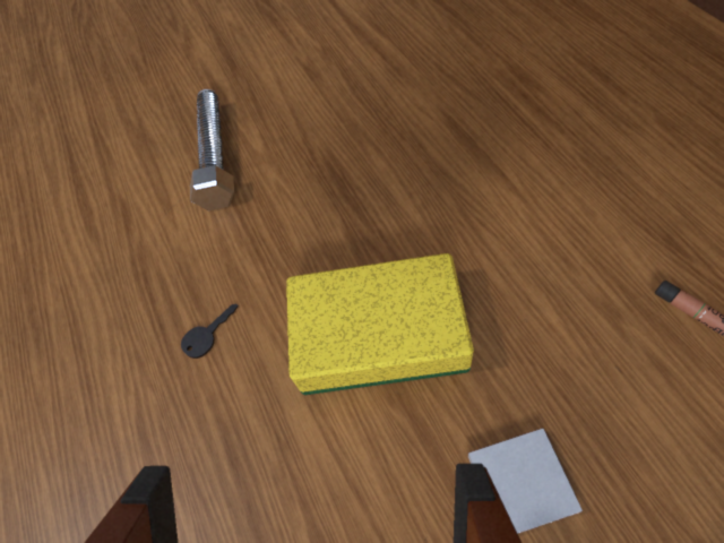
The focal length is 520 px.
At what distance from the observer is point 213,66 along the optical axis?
20.48 inches

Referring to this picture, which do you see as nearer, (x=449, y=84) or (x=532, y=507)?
(x=532, y=507)

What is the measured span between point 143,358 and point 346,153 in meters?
0.23

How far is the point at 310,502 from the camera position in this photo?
0.988 ft

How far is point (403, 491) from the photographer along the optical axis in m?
0.30

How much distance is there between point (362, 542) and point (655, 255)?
0.27 meters

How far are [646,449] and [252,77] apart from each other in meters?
0.45

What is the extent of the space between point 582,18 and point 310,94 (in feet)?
0.87

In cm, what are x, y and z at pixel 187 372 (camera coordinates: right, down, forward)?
(-11.8, 6.9, 35.2)

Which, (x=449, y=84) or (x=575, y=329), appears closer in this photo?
(x=575, y=329)

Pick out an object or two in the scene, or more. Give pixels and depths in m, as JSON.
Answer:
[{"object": "bolt", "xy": [210, 174], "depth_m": 0.401}, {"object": "key", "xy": [204, 335], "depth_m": 0.362}, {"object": "tile", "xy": [528, 480], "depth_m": 0.286}, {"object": "sponge", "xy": [377, 325], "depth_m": 0.317}]

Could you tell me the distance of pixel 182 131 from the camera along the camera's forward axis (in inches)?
18.74

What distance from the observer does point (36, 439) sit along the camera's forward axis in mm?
341

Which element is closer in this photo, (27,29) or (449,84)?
(449,84)

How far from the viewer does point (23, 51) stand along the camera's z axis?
1.881ft

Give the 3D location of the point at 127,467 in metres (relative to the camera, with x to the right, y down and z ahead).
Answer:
(-0.146, 0.122, 0.324)

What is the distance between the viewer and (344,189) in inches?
16.47

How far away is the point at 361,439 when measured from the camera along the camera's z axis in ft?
1.04
